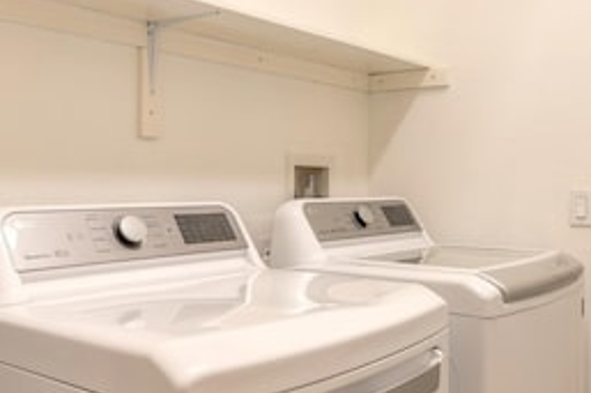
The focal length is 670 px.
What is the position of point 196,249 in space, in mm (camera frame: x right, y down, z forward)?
(-218, 117, 1515)

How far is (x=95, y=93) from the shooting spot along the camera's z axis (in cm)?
167

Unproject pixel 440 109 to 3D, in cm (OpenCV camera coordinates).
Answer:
(53, -32, 239)

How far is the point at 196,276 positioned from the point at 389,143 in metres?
1.27

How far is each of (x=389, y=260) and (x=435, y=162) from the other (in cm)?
70

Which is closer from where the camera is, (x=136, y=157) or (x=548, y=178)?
(x=136, y=157)

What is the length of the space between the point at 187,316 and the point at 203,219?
54 cm

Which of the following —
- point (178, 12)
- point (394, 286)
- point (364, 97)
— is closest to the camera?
point (394, 286)

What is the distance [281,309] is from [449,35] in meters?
1.59

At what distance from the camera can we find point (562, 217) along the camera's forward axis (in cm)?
211

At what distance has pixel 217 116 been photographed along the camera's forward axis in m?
1.98

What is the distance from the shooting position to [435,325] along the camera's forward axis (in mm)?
1215

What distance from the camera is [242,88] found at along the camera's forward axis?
205 cm

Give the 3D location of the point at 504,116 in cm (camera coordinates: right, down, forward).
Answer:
(72, -28, 224)

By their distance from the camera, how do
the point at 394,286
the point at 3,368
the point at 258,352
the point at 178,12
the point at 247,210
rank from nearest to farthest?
the point at 258,352 < the point at 3,368 < the point at 394,286 < the point at 178,12 < the point at 247,210

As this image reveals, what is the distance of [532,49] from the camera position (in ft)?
7.14

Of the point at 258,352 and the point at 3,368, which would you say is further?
the point at 3,368

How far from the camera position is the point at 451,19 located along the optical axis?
2.37 m

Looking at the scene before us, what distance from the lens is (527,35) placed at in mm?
2189

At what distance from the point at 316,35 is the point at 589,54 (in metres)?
0.89

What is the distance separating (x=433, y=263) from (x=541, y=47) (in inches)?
35.6

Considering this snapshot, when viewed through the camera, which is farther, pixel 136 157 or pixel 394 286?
pixel 136 157

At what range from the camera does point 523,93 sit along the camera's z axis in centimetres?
220
